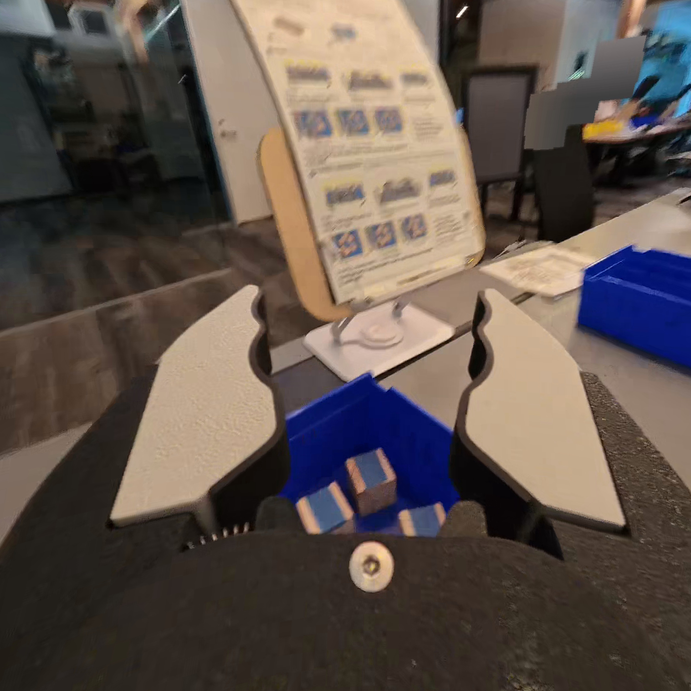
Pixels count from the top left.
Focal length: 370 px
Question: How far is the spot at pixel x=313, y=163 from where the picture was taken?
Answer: approximately 413mm

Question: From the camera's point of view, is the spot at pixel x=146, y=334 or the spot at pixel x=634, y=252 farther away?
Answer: the spot at pixel x=146, y=334

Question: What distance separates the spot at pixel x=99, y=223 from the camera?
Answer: approximately 4400mm

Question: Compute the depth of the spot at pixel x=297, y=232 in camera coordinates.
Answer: approximately 418mm

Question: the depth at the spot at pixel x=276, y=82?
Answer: approximately 389mm

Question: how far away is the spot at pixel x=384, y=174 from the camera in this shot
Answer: approximately 463mm

